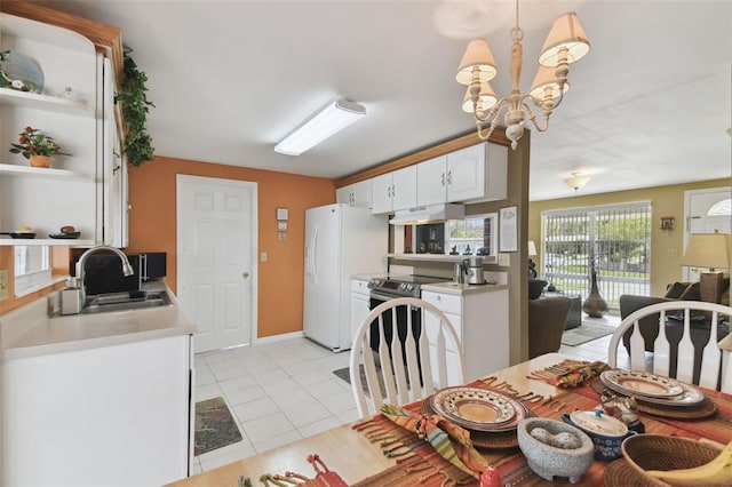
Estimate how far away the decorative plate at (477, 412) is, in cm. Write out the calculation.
Opposite edges: (428, 400), (526, 416)
Actual span ≈ 29.1 cm
Span in the image = √((526 − 428)² + (416 − 400)²) = 99 px
Focal length ≈ 340 px
Depth = focal length × actual span ÷ span in the image = 340 × 29.1 ÷ 99 = 99.9 cm
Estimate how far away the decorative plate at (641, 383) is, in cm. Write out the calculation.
Opposite edges: (599, 378), (683, 390)
Actual span ≈ 29.2 cm
Span in the image = √((683 − 599)² + (390 − 378)²) = 85 px
Depth = focal length × actual span ÷ span in the image = 340 × 29.2 ÷ 85 = 116.8 cm
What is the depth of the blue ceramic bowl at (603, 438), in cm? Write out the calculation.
Opposite edges: (562, 414), (622, 454)
Actual span ≈ 17.5 cm
Span in the image = √((622 − 562)² + (454 − 414)²) = 72 px
Depth = focal length × actual span ÷ span in the image = 340 × 17.5 ÷ 72 = 82.6 cm
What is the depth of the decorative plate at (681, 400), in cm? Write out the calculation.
Opposite edges: (636, 398), (706, 398)
Actual span ≈ 21.8 cm
Span in the image = 706 − 636 = 70 px
Depth = focal length × actual span ÷ span in the image = 340 × 21.8 ÷ 70 = 105.9 cm
